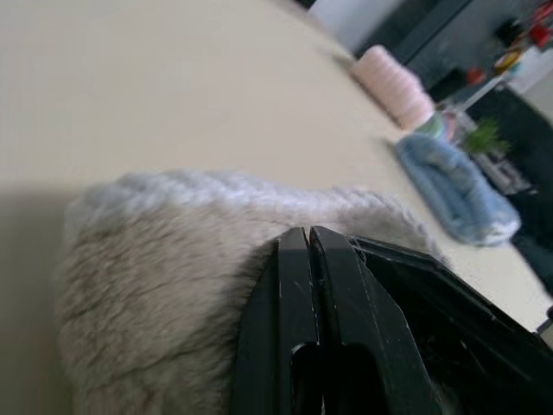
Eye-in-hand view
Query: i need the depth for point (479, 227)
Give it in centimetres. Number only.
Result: 34.4
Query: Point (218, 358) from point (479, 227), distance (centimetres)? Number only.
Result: 35.5
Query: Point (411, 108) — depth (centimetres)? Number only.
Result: 52.4
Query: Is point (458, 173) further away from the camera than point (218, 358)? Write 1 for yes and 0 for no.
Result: 1
